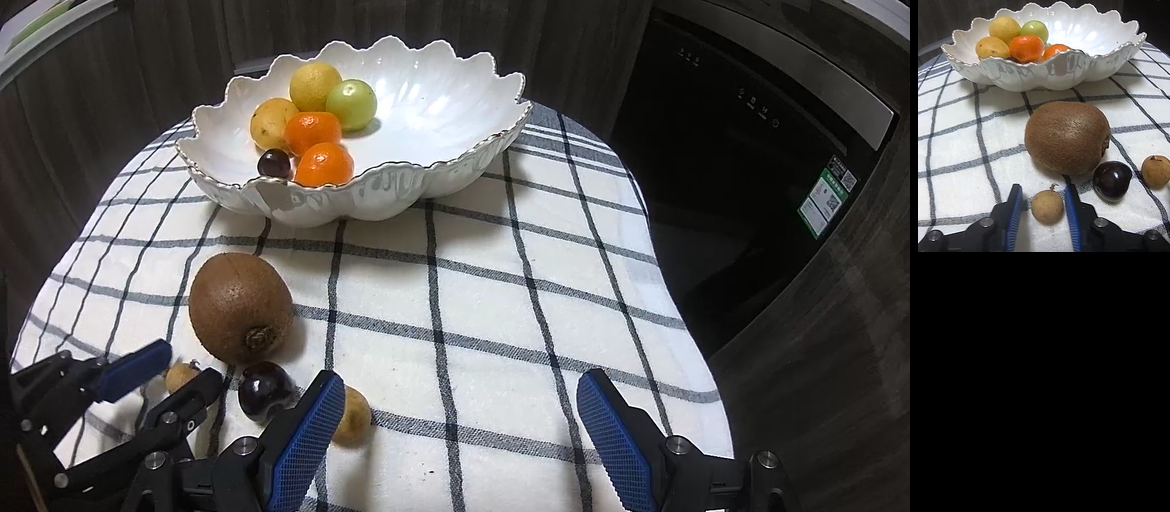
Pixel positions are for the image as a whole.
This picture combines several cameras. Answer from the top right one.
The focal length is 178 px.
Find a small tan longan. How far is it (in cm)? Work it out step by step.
Position in the image: (1046, 206)
Edges: (1031, 213), (1062, 200)
Size in pixels = √((1062 - 1031)² + (213 - 200)²) = 34 px
Actual size ≈ 2.2 cm
Distance from the camera = focal length × actual size / size in pixels = 178 × 2.2 / 34 = 11.5 cm
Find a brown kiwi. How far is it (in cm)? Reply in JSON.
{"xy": [1067, 137], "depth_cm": 10.8}
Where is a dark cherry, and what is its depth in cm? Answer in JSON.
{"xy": [1112, 181], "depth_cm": 11.2}
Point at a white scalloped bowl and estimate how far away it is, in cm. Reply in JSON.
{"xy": [1074, 74], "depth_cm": 15.2}
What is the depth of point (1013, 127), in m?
0.177
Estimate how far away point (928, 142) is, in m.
0.172
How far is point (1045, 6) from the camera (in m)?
0.592
